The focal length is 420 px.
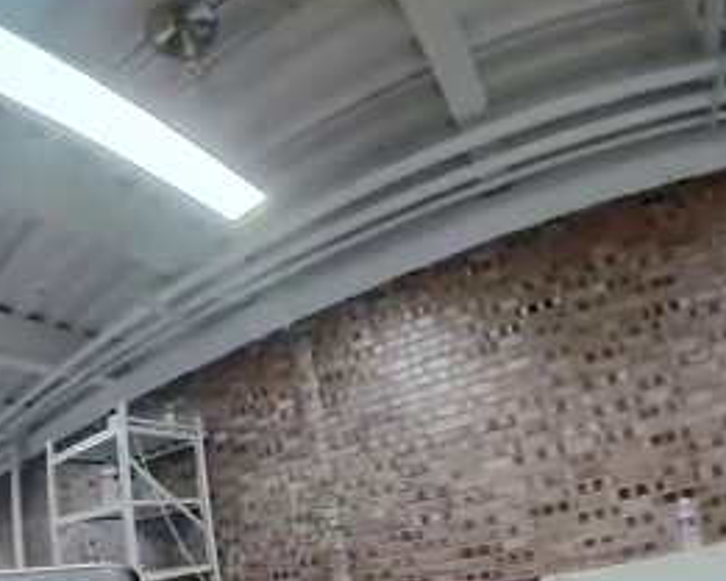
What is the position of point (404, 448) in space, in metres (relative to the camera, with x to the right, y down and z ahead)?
(0.197, 0.718, 1.830)

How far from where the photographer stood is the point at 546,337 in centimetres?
176.6

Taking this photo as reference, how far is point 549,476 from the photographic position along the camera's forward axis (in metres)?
1.516

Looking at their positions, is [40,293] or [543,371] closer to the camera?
[543,371]

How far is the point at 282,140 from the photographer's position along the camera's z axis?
207.7 cm

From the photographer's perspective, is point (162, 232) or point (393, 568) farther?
point (162, 232)

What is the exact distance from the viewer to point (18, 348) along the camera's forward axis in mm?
2446

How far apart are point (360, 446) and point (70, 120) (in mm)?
1735

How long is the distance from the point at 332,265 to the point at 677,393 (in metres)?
1.800

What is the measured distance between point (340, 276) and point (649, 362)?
157.0cm

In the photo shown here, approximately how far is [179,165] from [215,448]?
1.665 meters

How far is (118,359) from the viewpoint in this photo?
8.662ft

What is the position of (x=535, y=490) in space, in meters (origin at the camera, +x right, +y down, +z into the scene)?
(0.728, 0.785, 1.513)

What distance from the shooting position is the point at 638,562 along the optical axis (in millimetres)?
1188

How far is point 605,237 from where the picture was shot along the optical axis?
183.7cm

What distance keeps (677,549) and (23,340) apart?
390.8 centimetres

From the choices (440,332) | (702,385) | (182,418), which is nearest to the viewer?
(702,385)

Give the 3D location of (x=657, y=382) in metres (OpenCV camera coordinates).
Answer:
(1.203, 0.297, 1.489)

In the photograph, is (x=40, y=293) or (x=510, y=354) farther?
(x=40, y=293)

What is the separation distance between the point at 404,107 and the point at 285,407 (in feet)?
5.324

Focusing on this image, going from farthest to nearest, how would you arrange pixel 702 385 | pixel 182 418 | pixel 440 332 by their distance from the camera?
1. pixel 182 418
2. pixel 440 332
3. pixel 702 385

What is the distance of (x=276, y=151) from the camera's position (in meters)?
2.122

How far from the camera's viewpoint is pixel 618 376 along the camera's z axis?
1.567 m
